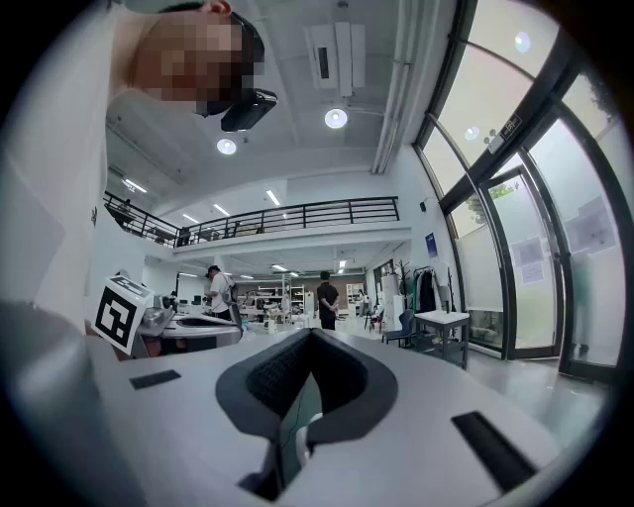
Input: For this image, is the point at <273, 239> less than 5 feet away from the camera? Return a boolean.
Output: false
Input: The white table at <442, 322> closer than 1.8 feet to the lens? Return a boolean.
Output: false
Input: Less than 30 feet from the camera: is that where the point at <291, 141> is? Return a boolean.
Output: true
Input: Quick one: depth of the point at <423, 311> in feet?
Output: roughly 7.5 feet
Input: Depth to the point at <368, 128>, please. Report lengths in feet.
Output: roughly 11.6 feet
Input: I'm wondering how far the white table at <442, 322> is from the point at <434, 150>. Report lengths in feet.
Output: roughly 11.0 feet
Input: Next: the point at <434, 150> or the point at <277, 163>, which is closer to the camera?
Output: the point at <434, 150>
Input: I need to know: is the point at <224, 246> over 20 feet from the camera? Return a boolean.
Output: false
